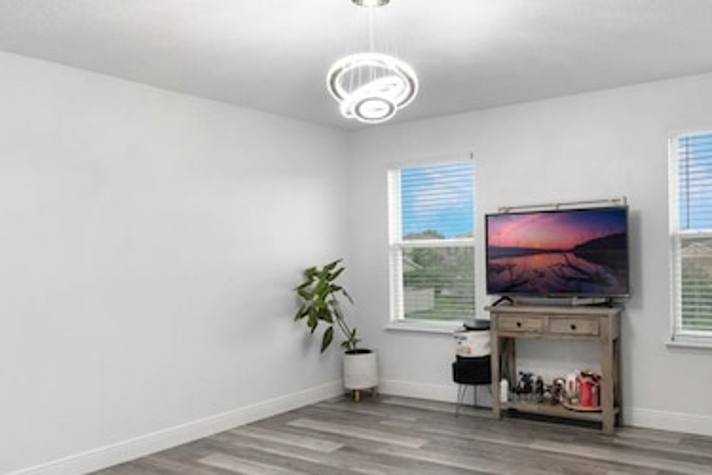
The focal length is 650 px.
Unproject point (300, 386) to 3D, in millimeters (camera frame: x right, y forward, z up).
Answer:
(-464, 5638, -1290)

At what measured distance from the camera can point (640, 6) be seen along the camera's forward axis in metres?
3.14

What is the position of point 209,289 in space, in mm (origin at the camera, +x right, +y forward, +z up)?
(-1074, 4990, -397)

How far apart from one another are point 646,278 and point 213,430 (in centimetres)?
337

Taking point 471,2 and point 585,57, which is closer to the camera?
point 471,2

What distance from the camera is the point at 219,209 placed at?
5081 millimetres

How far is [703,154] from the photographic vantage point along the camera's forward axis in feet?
14.2

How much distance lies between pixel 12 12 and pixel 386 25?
1.78 metres

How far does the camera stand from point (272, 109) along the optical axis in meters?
5.37

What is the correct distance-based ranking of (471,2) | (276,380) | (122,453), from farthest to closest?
1. (276,380)
2. (122,453)
3. (471,2)

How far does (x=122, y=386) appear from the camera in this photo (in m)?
4.41

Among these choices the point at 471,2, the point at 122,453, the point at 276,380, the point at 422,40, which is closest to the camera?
the point at 471,2

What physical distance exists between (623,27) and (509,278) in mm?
2169

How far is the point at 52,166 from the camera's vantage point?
412cm

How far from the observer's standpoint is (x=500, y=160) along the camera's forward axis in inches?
208

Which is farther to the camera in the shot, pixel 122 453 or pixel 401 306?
pixel 401 306

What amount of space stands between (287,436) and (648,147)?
3326mm

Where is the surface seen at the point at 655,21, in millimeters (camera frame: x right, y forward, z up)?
(1575, 3338, 1129)

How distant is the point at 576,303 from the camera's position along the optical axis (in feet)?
15.5

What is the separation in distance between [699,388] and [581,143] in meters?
1.97

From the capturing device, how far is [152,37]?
3694 millimetres

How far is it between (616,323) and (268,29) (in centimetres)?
305

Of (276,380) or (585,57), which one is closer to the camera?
(585,57)
